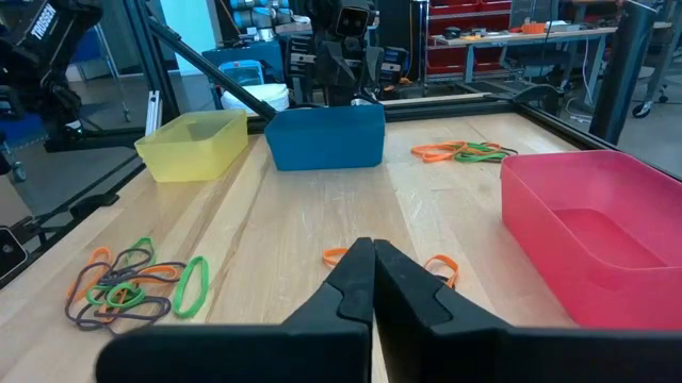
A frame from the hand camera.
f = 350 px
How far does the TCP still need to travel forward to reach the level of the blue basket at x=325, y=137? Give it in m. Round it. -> around 0.41 m
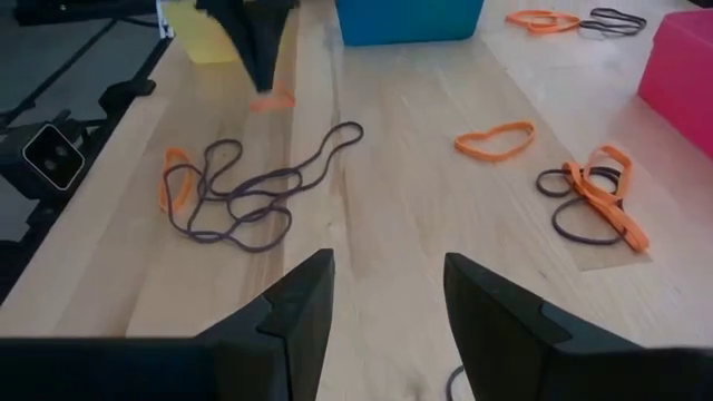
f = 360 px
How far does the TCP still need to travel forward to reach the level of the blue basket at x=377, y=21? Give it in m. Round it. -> around 0.39 m
